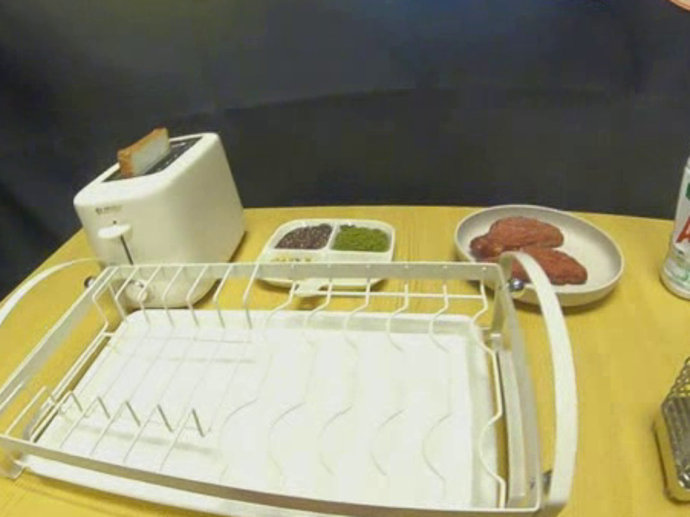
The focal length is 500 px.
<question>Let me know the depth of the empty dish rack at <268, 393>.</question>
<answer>40.0 cm</answer>
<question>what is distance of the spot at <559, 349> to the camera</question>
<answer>25.0 cm</answer>
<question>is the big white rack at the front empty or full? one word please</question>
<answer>empty</answer>
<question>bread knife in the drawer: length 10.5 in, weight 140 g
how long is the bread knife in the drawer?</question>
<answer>the bread knife in the drawer is 10.5 in long.</answer>
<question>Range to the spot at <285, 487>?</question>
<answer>31.0 cm</answer>
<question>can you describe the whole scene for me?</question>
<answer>a white dish rack sits at the front of a yellowish wooden table, with a white toaster holding a slice of bread behind it on the left. further back there's a divided dish with dark and green food in it, and a round bowl with two reddish-brown pieces that look like meat. part of a can and a metal mesh object show at the right edge, and the background is dark.</answer>
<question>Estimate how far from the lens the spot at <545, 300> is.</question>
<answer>28.4 cm</answer>
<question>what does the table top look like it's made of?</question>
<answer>light yellowish wood</answer>
